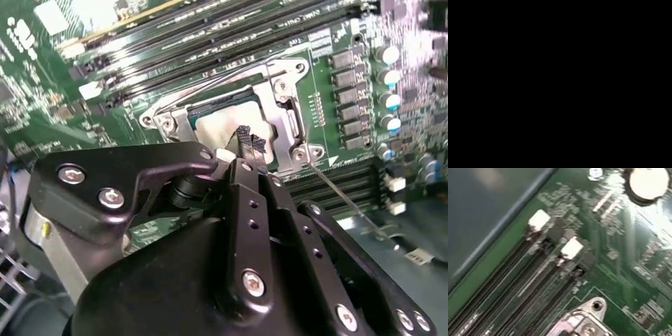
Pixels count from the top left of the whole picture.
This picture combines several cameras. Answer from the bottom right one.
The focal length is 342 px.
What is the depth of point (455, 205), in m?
0.114
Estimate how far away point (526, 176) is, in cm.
15.6
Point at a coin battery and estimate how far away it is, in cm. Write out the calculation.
Position in the image: (648, 180)
Endpoints: (625, 190), (669, 175)
Size in the image = sqrt((669 - 625)^2 + (190 - 175)^2) = 46 px
Physical size: about 2.3 cm
Depth = focal length * physical size / size in the image = 342 * 2.3 / 46 = 17.1 cm
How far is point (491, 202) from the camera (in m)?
0.142
